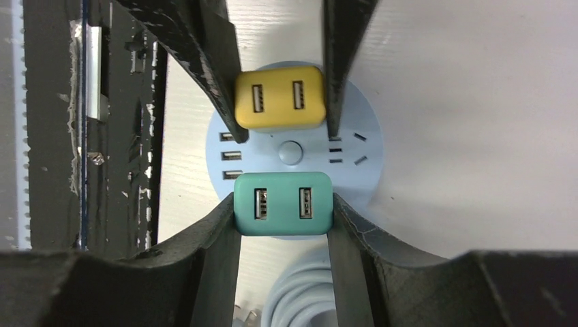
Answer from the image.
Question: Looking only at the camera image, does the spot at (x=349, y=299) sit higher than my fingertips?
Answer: no

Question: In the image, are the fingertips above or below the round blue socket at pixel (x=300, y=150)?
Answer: below

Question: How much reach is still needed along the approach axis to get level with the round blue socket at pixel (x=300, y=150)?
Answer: 1.4 inches

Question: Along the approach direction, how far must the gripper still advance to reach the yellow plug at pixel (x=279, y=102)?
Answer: 0.8 inches

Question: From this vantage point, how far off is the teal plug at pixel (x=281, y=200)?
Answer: 4.7 inches

